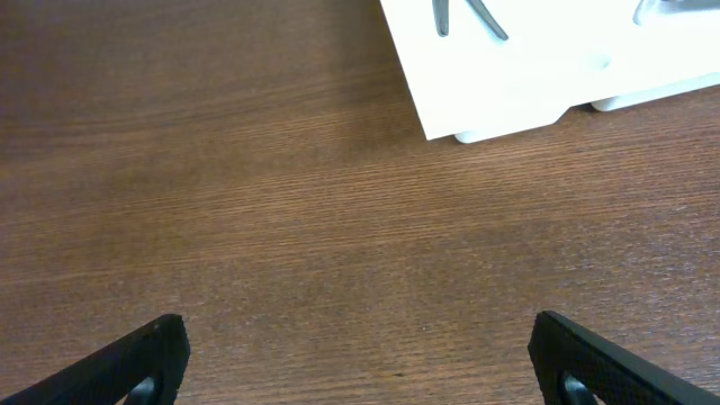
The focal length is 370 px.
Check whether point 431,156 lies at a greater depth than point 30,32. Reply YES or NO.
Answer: NO.
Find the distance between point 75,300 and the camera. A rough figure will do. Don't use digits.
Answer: Two hundred eight millimetres.
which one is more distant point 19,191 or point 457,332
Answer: Point 19,191.
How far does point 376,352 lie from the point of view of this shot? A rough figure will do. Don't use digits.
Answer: One hundred seventy millimetres.
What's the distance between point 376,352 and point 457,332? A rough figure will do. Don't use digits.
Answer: Thirty-nine millimetres.
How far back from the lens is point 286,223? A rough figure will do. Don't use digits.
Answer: Two hundred eight millimetres.
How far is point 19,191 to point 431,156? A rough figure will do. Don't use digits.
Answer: Two hundred eighty-five millimetres.
